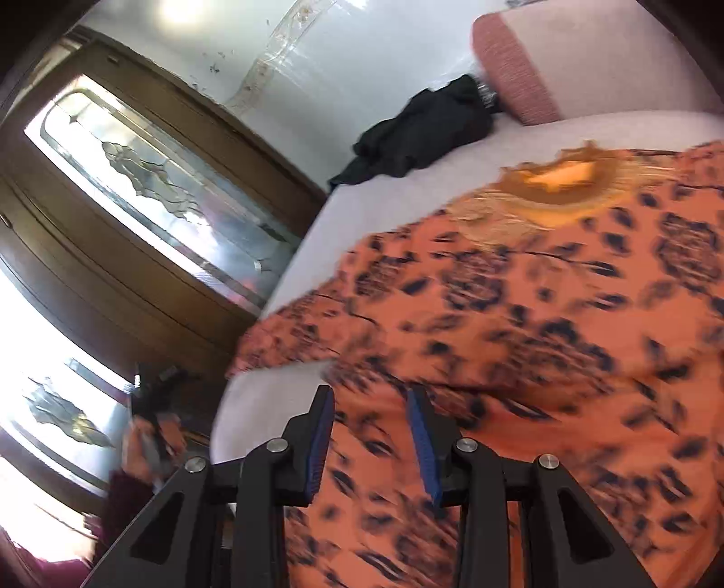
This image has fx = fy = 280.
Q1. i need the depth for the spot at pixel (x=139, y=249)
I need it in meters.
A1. I'd estimate 0.594 meters.

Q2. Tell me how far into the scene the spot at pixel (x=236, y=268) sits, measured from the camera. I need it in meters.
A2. Estimated at 0.820 meters.

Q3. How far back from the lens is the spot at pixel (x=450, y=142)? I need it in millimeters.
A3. The camera is 359 millimeters from the spot at pixel (x=450, y=142).

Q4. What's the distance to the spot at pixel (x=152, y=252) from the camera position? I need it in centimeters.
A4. Maybe 62.4 centimeters.

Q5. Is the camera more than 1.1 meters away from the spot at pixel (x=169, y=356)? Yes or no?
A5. no

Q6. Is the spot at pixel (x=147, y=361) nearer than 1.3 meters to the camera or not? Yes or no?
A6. yes

